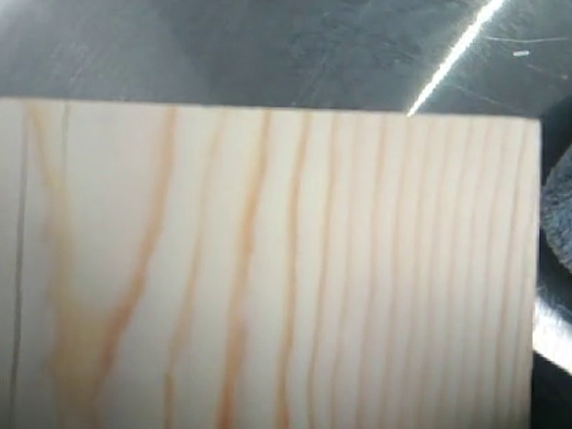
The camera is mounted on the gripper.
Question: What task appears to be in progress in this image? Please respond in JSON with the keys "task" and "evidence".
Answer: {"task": "unclear", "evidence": "A pale board is seen up close over a shiny grey surface, but no action is plainly visible."}

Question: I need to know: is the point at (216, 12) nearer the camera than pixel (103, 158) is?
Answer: nope

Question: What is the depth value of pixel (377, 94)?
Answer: around 182 millimetres

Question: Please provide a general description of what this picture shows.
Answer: The picture shows a close view of a pale piece of wood with orange-brown grain lines, set against a shiny grey surface, with part of a bluish-grey fuzzy item at the right edge.

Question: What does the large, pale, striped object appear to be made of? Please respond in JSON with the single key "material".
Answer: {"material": "wood"}

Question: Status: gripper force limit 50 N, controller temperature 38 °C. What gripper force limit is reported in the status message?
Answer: The reported gripper force limit is 50 N.

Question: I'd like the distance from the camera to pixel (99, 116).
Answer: around 82 millimetres

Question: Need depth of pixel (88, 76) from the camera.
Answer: around 183 millimetres

